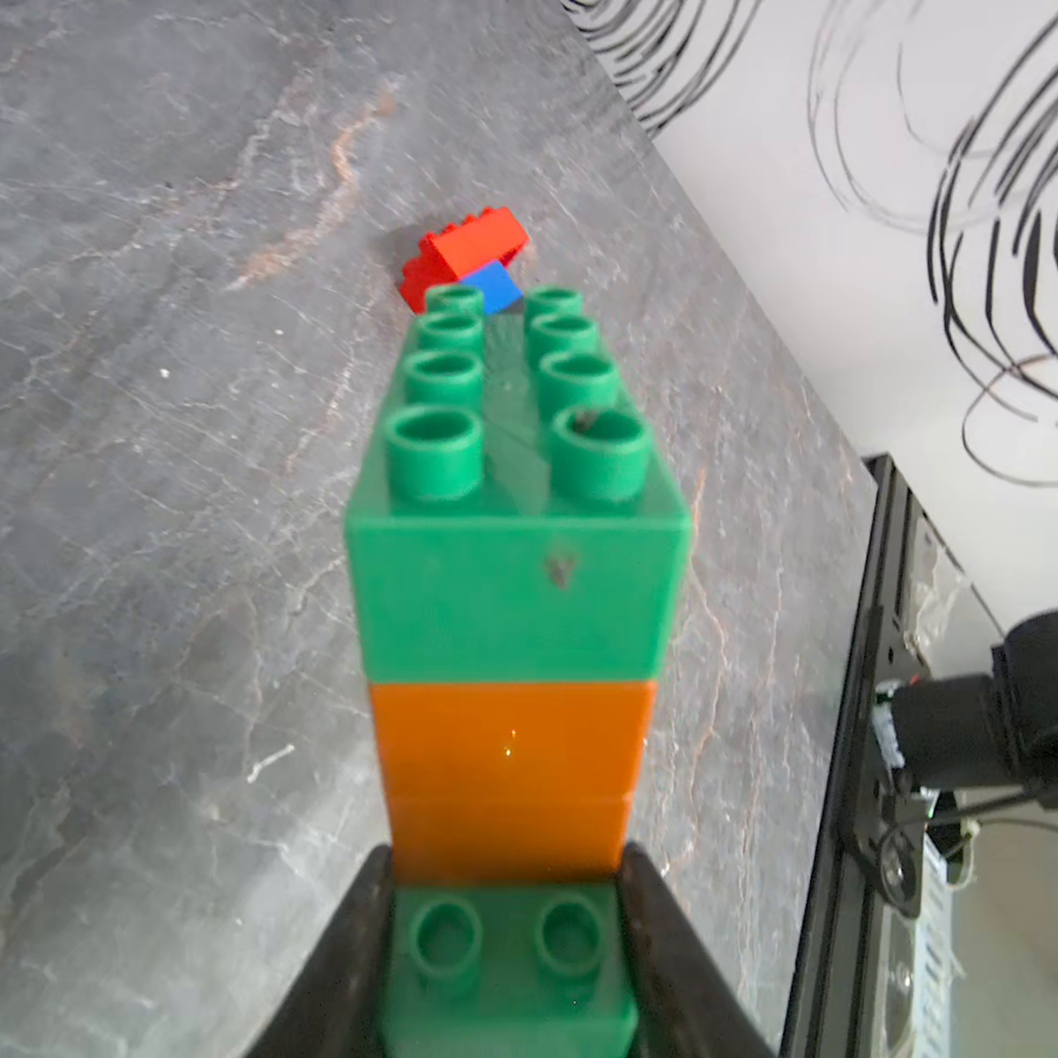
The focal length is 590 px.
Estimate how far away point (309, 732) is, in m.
0.187
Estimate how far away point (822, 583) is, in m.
0.429
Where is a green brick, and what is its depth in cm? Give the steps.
Position in the image: (505, 975)
Edges: (388, 970), (627, 970)
Apparent size = 627 - 388 = 239 px
Real size ≈ 2.9 cm
Depth = focal length · real size / apparent size = 590 · 2.9 / 239 = 7.2 cm
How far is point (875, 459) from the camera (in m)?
0.600
